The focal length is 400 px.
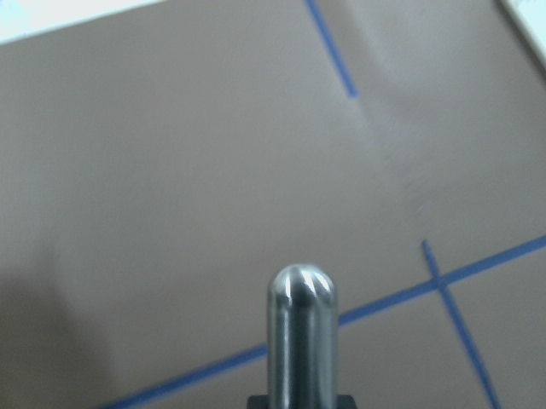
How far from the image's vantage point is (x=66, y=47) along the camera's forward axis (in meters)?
0.439

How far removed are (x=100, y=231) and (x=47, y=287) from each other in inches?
2.61

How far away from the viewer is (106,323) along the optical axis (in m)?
0.347

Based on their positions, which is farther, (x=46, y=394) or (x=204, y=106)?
(x=204, y=106)

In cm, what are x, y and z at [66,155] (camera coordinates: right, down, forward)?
(-20.8, -5.2, 39.8)

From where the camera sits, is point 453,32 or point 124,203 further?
point 453,32

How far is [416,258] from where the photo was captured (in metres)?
0.369

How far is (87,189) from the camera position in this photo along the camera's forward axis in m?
0.387

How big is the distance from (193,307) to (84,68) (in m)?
0.286

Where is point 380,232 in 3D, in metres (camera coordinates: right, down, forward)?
(0.101, 0.024, 0.377)

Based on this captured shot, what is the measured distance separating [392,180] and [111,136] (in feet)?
0.945

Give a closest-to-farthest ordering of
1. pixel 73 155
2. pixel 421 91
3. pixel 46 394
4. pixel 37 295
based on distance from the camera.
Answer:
pixel 46 394 → pixel 37 295 → pixel 73 155 → pixel 421 91

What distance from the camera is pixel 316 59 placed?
43.9 cm

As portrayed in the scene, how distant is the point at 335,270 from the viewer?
0.365 meters

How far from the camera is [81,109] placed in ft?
1.361

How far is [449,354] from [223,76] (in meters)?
0.350

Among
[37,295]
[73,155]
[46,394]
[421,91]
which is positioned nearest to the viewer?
[46,394]

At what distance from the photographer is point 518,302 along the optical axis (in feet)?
1.172

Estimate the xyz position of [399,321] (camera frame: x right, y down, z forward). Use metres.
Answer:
(0.111, 0.102, 0.350)

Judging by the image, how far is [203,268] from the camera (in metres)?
0.363

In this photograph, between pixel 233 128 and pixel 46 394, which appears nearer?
pixel 46 394

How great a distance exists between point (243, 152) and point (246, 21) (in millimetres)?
166

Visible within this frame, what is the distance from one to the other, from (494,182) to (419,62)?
15.5cm
